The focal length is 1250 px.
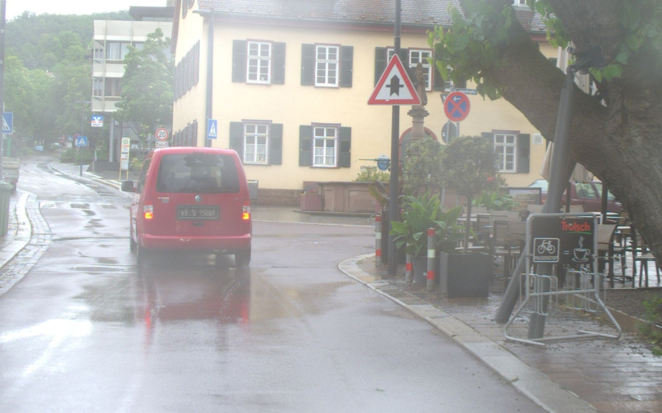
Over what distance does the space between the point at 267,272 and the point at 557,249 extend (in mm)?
7741

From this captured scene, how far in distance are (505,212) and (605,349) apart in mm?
9434

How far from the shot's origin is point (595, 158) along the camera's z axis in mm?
11519

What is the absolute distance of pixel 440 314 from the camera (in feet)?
43.1

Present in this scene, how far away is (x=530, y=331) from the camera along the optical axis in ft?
38.7

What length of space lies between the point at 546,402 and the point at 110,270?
35.4 feet

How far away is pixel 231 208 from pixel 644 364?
927cm

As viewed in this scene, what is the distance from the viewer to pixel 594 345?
36.2ft

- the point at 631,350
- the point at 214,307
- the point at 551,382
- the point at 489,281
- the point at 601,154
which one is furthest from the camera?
the point at 214,307

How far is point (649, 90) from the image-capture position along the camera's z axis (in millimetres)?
10791

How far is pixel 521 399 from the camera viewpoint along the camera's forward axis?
8645 mm

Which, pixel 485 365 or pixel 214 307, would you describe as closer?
pixel 485 365

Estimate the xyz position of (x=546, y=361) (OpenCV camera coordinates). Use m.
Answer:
(1.73, 1.24, 10.04)

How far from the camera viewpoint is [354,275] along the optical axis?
1824 centimetres

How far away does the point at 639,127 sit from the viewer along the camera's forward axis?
36.4ft

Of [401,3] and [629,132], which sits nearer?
[629,132]

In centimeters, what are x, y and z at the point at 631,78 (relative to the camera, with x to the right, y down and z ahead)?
(257, -109, 1068)

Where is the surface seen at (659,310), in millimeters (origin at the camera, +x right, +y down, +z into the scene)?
(3115, 975, 11818)

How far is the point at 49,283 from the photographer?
52.5ft

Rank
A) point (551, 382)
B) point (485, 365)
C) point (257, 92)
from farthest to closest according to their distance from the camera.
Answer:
point (257, 92), point (485, 365), point (551, 382)

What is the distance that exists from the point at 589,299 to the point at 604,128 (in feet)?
8.73

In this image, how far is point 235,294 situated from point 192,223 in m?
1.23

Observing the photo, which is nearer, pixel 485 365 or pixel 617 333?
pixel 485 365
